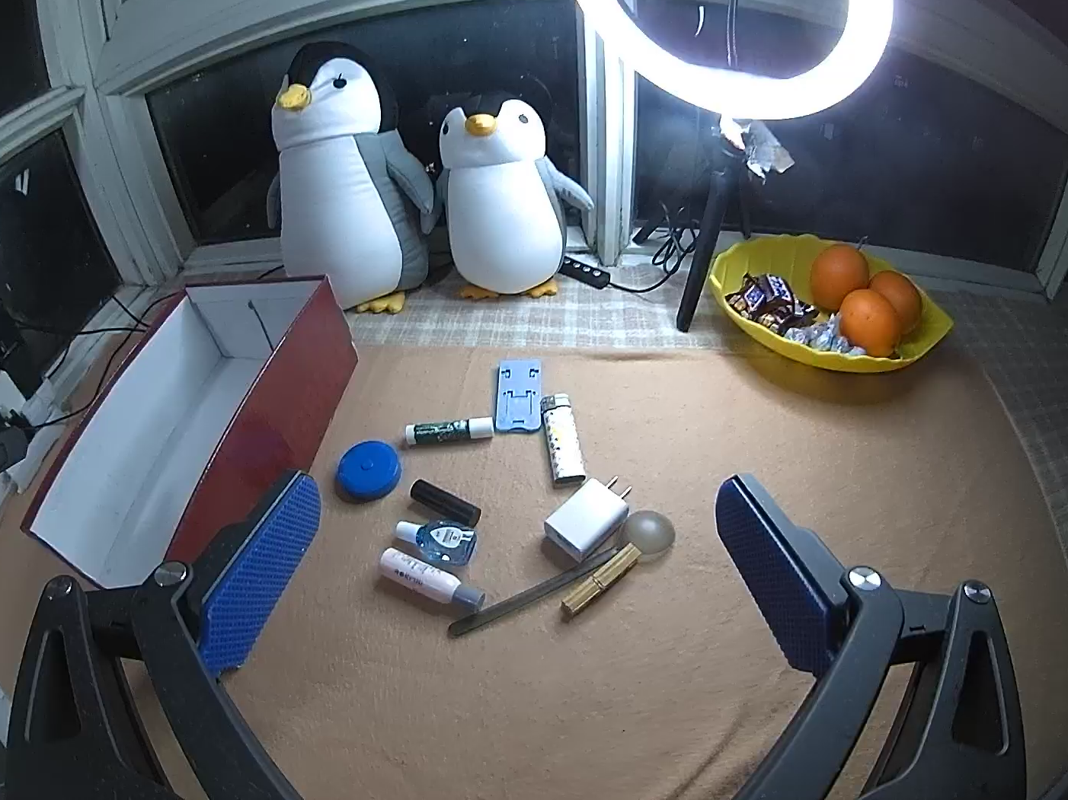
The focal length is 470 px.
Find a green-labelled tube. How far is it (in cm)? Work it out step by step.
Pixel: (450, 432)
Opposite edges: (405, 435), (492, 427)
Apparent span = √((492 - 405)² + (435 - 427)²) = 87 px
True span ≈ 7.0 cm
Depth = focal length · true span / apparent span = 470 · 7.0 / 87 = 37.8 cm
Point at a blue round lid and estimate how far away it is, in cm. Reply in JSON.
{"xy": [368, 470], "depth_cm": 33.7}
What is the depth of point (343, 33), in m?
0.439
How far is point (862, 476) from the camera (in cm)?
29.8
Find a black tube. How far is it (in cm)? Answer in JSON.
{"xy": [444, 502], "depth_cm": 31.4}
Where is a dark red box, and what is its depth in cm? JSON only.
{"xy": [286, 388], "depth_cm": 32.1}
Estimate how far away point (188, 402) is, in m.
0.410
